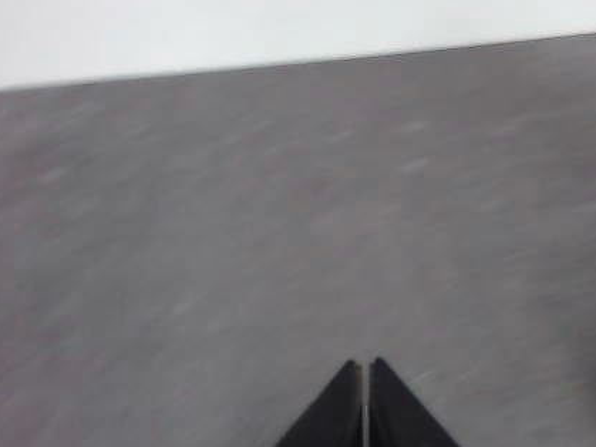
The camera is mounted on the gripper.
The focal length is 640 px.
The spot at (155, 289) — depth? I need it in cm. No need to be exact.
41 cm

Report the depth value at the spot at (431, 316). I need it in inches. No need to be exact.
14 in

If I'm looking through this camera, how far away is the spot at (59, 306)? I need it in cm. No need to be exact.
41 cm

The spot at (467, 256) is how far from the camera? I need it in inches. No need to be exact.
16 in

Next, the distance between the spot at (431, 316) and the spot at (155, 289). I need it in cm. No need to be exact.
17 cm

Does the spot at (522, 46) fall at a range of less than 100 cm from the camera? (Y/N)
Y

